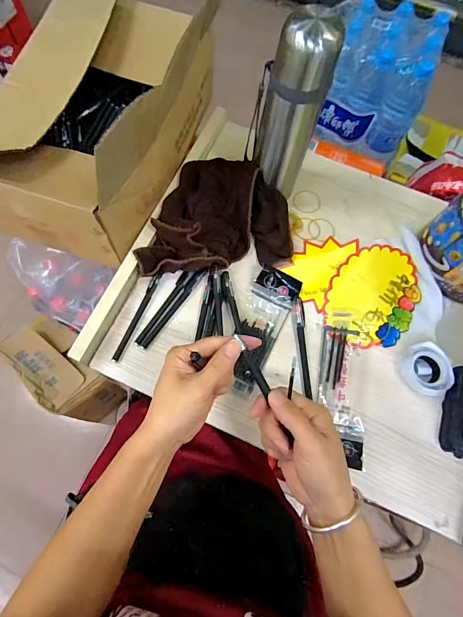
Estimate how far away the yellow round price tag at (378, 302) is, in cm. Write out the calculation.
Opposite edges: (372, 245), (372, 346)
True size ≈ 14.1 cm
Size in the image = 346 − 245 = 101 px
Focal length ≈ 360 px
Distance from the camera = focal length × true size / size in the image = 360 × 14.1 / 101 = 50.3 cm
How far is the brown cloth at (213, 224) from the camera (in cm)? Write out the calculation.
Opposite edges: (133, 252), (292, 252)
True size ≈ 22.1 cm
Size in the image = 292 − 133 = 159 px
Distance from the camera = focal length × true size / size in the image = 360 × 22.1 / 159 = 50.0 cm
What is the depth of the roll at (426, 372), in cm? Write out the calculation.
Opposite edges: (399, 369), (453, 369)
True size ≈ 6.9 cm
Size in the image = 453 − 399 = 54 px
Distance from the camera = focal length × true size / size in the image = 360 × 6.9 / 54 = 46.0 cm
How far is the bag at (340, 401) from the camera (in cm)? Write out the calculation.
Opposite edges: (337, 312), (348, 467)
True size ≈ 19.9 cm
Size in the image = √((348 − 337)² + (467 − 312)²) = 155 px
Distance from the camera = focal length × true size / size in the image = 360 × 19.9 / 155 = 46.2 cm
